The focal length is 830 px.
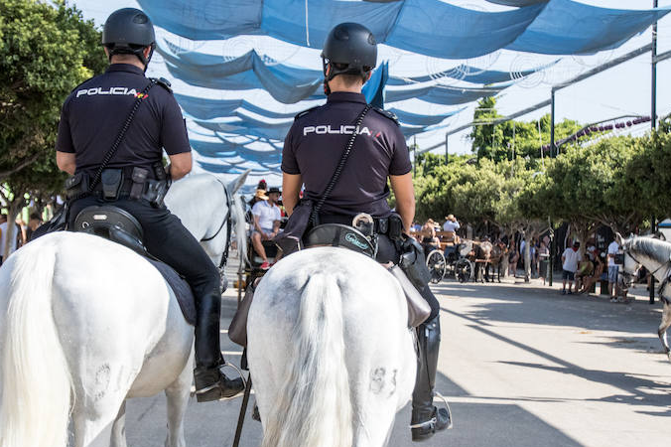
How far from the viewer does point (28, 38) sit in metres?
13.8

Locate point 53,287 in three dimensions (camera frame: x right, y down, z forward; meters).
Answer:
(-1.17, 0.26, 3.37)

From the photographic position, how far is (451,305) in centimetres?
2243

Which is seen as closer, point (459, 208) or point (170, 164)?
point (170, 164)

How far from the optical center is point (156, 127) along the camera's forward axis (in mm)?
4167

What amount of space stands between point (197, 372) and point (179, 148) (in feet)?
3.83

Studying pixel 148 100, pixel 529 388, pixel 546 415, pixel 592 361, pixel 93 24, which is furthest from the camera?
pixel 93 24

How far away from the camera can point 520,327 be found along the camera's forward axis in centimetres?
1728

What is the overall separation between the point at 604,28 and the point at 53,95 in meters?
10.4

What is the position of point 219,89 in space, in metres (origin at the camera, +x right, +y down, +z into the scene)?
(-3.25, -3.74, 23.15)

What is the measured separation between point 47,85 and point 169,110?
10804mm

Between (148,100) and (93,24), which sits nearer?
(148,100)

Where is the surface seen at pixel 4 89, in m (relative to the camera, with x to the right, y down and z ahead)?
(-5.78, -2.33, 14.27)

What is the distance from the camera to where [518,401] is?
29.4ft

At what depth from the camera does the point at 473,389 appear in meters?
9.59

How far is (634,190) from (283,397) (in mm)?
21360

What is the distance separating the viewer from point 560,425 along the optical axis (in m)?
7.78

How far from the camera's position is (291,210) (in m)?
4.45

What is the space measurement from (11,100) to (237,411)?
30.7ft

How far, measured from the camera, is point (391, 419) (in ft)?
11.2

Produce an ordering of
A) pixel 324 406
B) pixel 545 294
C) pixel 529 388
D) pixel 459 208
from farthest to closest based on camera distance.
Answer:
pixel 459 208 > pixel 545 294 > pixel 529 388 > pixel 324 406

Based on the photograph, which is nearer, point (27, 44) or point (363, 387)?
point (363, 387)

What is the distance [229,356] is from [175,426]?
6947mm
